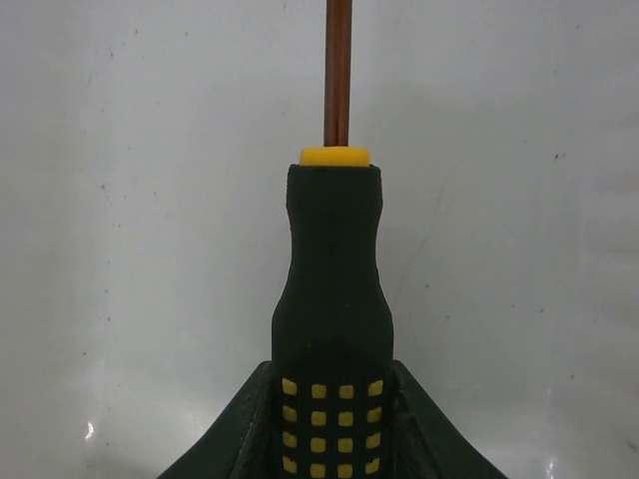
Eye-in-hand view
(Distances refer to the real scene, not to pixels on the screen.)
The straight-line distance between the spot at pixel x=502, y=201 and the spot at pixel x=622, y=198 is 1 inch.
From where the picture was taken, the spot at pixel x=502, y=201 is about 4 inches away.
Of the spot at pixel x=332, y=299 and the spot at pixel x=622, y=198, the camera is farther from the spot at pixel x=622, y=198.
The spot at pixel x=514, y=170 sits 4 inches from the camera.
The depth at the spot at pixel x=545, y=359 is 4 inches.
The 3D distance between the spot at pixel x=332, y=299 and the spot at pixel x=153, y=161 comes to 3 inches.
Seen from the camera, the spot at pixel x=226, y=292 lies at a depth of 4 inches.
